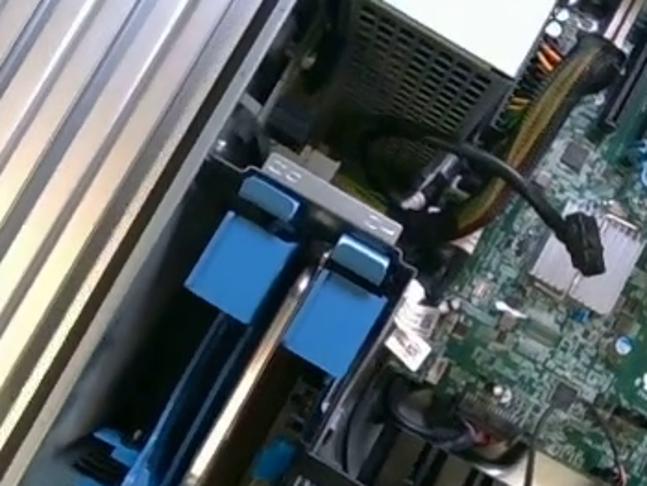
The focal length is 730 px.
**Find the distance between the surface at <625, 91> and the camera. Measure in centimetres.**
I'd estimate 36.3 cm.

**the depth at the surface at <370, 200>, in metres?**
It's 0.286 m away.

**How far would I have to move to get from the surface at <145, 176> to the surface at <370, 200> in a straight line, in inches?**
Estimated: 5.7 in.

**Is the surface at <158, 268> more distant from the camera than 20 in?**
nope

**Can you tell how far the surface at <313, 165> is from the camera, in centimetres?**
Roughly 27.1 cm from the viewpoint.

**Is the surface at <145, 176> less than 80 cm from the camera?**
yep

